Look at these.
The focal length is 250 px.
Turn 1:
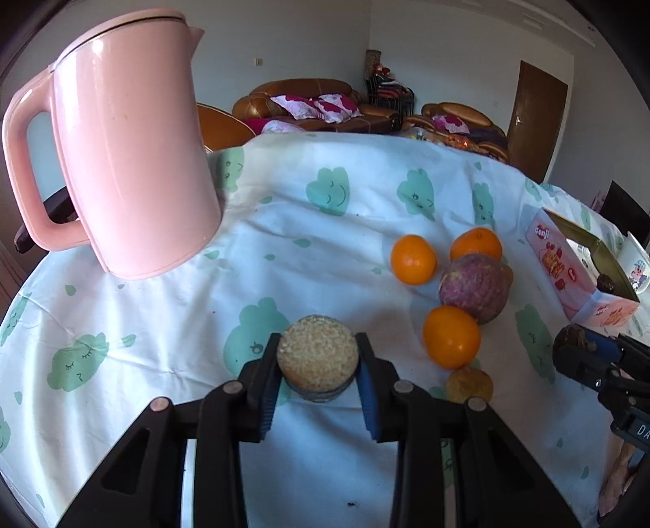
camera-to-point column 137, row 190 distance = 5.4 inches
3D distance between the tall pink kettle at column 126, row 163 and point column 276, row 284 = 5.6 inches
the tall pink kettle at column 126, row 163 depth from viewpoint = 4.7 inches
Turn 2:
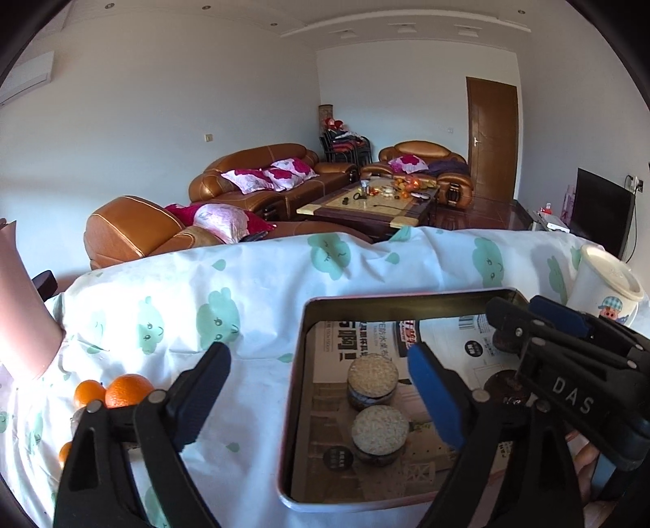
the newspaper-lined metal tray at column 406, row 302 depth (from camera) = 7.7 inches
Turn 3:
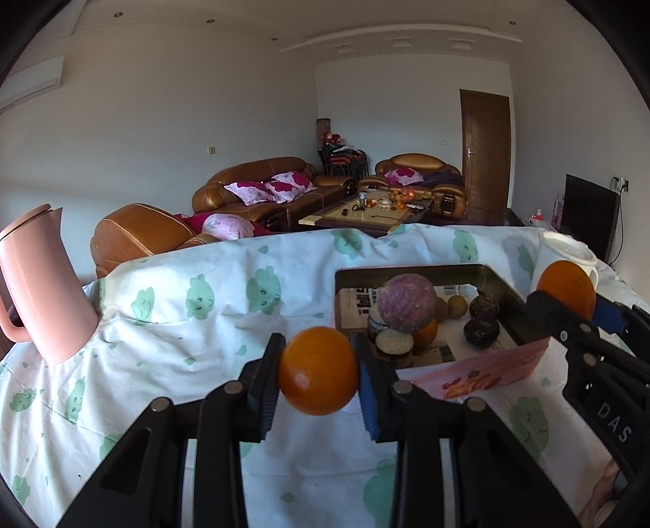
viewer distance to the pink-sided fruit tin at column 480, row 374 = 5.9 inches
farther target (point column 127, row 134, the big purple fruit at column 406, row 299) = point column 127, row 134
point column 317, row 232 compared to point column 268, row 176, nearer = point column 317, row 232
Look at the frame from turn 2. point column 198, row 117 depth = 80.8 inches
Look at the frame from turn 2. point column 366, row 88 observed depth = 129.0 inches
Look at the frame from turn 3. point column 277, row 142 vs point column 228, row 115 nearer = point column 228, row 115
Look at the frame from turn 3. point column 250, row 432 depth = 2.5 inches
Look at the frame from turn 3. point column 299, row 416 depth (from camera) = 6.8 inches
